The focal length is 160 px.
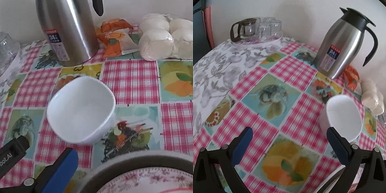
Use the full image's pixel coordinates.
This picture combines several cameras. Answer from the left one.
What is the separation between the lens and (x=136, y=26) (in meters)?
0.447

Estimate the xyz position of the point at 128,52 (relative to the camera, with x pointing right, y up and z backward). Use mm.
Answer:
(72, 106, -359)

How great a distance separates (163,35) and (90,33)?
0.178 metres

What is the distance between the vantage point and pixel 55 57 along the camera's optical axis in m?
0.457

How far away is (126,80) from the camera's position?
326 millimetres

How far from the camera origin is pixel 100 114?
0.952 ft

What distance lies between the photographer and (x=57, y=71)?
0.413 m

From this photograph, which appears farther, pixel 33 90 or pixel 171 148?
pixel 33 90

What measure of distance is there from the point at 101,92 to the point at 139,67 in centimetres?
12.7

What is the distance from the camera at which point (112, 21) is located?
1.350 feet

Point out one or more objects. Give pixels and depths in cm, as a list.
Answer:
- square white bowl [82, 110]: 30.9 cm

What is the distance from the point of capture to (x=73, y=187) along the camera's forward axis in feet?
0.765

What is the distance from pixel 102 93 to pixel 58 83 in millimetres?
161

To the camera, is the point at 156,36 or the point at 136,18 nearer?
the point at 156,36

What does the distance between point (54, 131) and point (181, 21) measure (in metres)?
0.356

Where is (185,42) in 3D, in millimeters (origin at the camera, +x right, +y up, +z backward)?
(180, 119, -278)

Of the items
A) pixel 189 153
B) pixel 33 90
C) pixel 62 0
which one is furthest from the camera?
pixel 33 90

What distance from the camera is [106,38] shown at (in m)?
0.371
